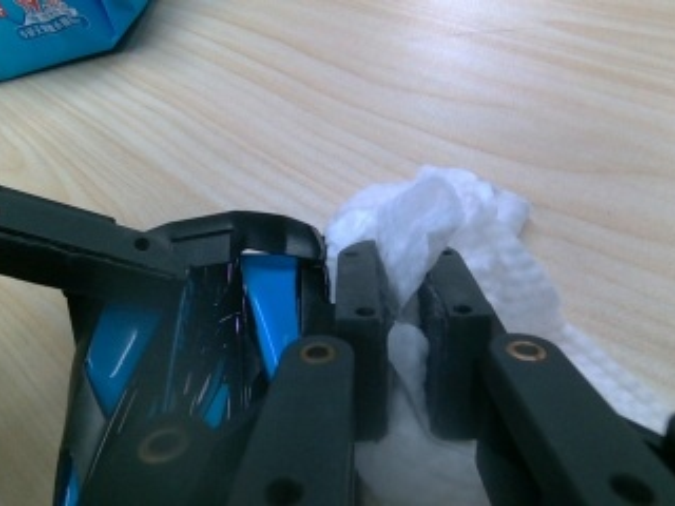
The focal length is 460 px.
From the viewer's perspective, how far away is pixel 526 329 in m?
0.093

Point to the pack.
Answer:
(17, 34)

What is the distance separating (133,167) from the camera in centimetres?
18.6

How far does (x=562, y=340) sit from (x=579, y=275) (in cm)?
3.8

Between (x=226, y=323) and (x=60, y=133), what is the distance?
0.169 meters

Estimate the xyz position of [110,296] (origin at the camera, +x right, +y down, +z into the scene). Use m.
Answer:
(-0.043, 0.008, 0.089)

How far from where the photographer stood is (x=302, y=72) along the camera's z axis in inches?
7.57

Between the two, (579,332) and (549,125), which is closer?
(579,332)

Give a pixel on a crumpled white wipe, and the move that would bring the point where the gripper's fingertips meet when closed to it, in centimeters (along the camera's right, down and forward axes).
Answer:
(437,222), offset (0.8, -1.3, -1.5)

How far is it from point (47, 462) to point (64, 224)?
88 millimetres

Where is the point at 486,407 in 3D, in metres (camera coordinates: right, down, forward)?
(0.023, 0.024, 0.071)

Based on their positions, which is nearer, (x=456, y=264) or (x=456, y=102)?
(x=456, y=264)

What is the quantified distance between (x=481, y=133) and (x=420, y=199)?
68 mm

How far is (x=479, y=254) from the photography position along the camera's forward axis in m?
0.097

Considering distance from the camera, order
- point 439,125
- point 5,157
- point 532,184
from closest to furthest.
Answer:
point 532,184 → point 439,125 → point 5,157

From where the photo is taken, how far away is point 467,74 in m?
0.170

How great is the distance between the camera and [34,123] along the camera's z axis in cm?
21.8

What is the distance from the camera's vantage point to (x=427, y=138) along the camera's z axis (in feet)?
0.521

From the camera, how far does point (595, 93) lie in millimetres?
151
